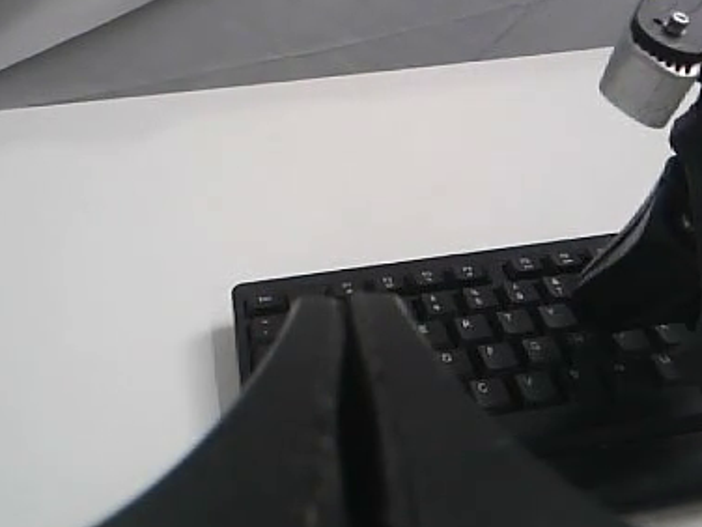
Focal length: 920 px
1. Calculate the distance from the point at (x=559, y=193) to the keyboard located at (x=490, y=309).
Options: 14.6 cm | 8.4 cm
14.6 cm
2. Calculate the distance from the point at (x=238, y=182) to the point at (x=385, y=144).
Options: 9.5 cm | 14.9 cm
9.5 cm
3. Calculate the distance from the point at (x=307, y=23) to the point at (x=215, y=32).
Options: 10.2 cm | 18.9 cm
10.2 cm
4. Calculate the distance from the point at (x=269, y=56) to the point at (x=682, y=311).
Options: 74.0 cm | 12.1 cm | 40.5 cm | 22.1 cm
74.0 cm
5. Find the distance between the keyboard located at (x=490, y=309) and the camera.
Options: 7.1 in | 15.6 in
15.6 in
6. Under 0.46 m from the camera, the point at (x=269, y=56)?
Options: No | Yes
No
